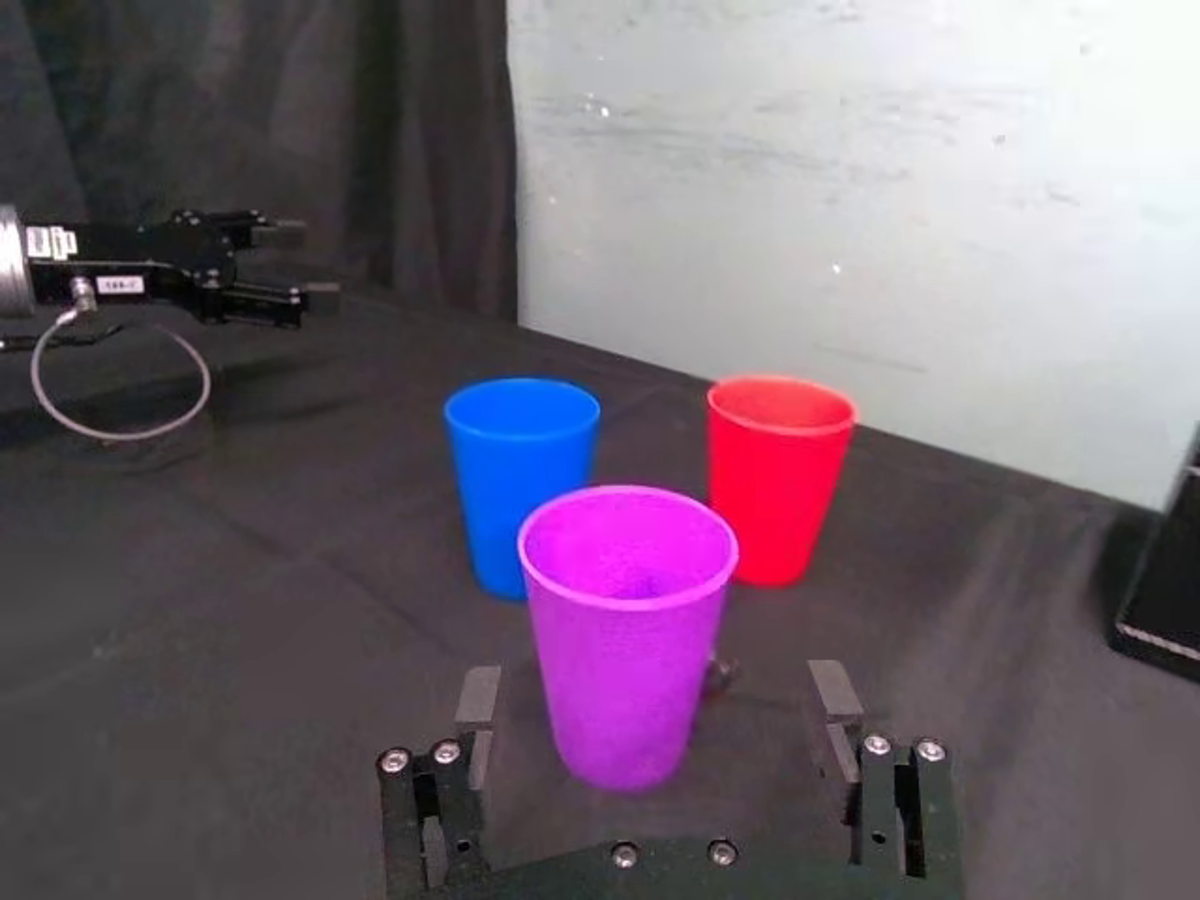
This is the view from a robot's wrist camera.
> How wide is the purple cup @ (x=629, y=632) where the fingers would close on it (inches)? Digits only.
2.1
> Compare the purple cup @ (x=629, y=632) with the blue cup @ (x=522, y=480): which one is closer to the camera?
purple cup
